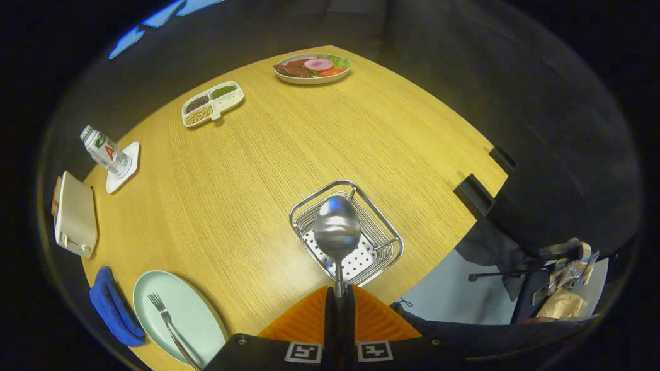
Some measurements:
1. Let me know the depth of the point at (x=252, y=206). Report lengths in centimetres. No need to be exact.
Roughly 27 centimetres
2. How far off is the point at (x=282, y=245) from whoever took this picture (centimetres)? No need to be exact.
Roughly 25 centimetres
3. Looking at this photo, would you say the worktop near (x=288, y=143) is nearer to the camera than the point at (x=211, y=95)?
Yep
4. Which lies at a shorter distance from the camera: the point at (x=381, y=341) or the plate near (x=199, y=317)?
The point at (x=381, y=341)
